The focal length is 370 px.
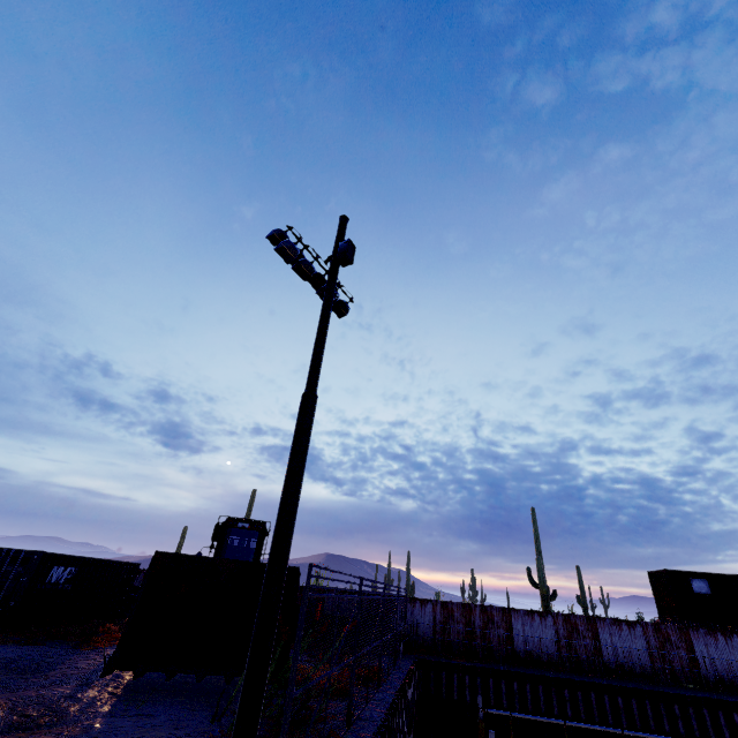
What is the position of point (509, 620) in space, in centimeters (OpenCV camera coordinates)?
(718, 1291, 1891)

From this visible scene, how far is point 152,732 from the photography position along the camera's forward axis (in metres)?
6.00

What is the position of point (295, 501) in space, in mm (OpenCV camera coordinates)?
(-1291, 2327, 6504)

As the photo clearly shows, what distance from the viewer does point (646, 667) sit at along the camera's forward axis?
17.1 metres

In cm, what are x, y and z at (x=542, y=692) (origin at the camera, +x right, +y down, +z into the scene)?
(729, 1359, 1551)

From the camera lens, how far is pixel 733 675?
15.0m

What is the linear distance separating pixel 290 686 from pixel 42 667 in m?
9.94

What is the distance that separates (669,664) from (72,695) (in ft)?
76.0

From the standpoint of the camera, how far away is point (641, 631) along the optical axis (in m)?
17.8

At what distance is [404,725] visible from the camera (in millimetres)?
11141

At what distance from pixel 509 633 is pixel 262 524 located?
493 inches

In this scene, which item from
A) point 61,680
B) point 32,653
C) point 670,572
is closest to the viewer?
point 61,680

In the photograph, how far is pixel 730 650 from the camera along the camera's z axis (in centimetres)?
1692

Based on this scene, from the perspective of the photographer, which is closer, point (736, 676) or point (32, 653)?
point (32, 653)

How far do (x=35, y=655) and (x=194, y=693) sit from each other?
5.85 m

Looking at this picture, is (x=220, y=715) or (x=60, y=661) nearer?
(x=220, y=715)

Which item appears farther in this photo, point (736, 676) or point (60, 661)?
point (736, 676)

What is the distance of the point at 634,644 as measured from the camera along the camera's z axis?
693 inches

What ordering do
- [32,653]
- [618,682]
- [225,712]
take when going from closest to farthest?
[225,712] < [32,653] < [618,682]

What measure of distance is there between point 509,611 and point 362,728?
1458 centimetres

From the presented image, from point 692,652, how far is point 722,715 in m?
3.14

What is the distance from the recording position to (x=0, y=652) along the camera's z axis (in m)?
10.4

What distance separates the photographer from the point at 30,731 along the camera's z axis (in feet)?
20.2
